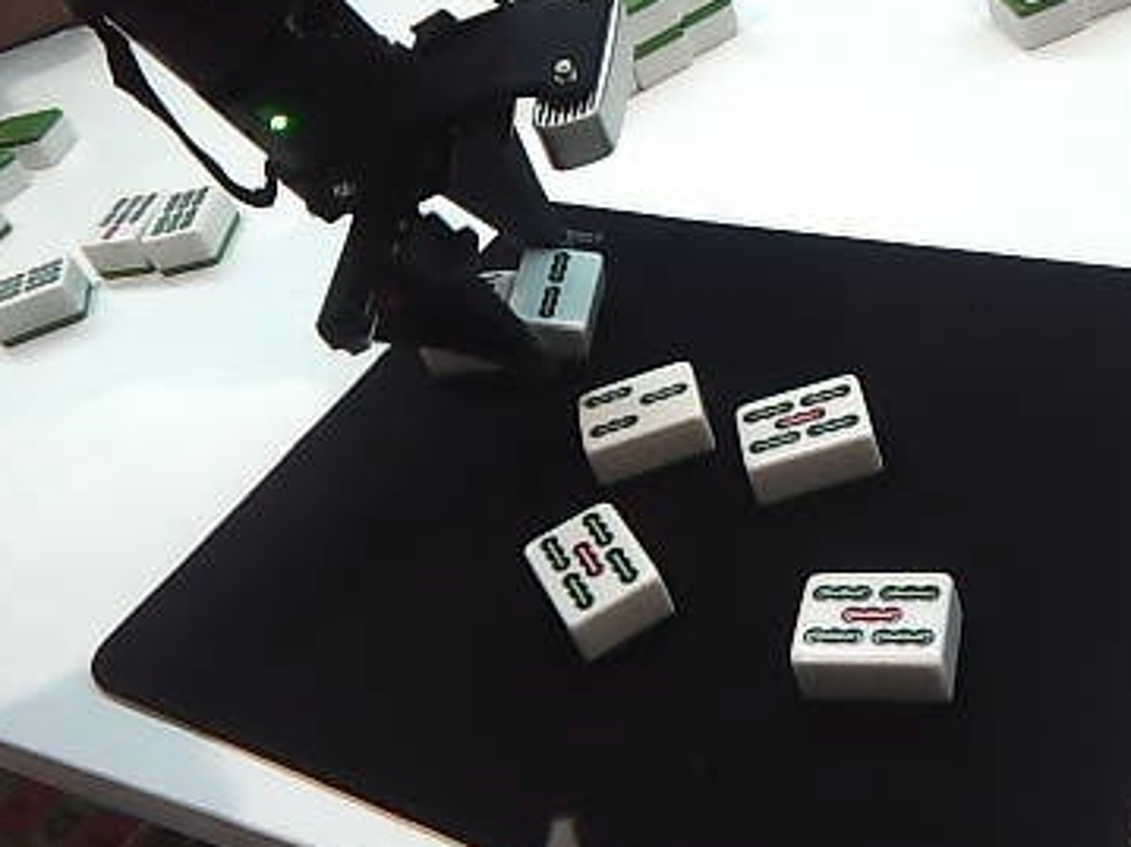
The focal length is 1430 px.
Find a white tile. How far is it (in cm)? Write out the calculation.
Pixel: (597, 571)
Endpoints: (552, 605), (644, 551)
Size in pixels = sqrt((644 - 552)^2 + (605 - 551)^2) = 107 px
Real size: about 3.3 cm
Distance = focal length * real size / size in pixels = 1430 * 3.3 / 107 = 44.1 cm
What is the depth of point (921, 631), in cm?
39.5
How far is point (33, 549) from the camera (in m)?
0.579
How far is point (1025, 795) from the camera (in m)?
0.374
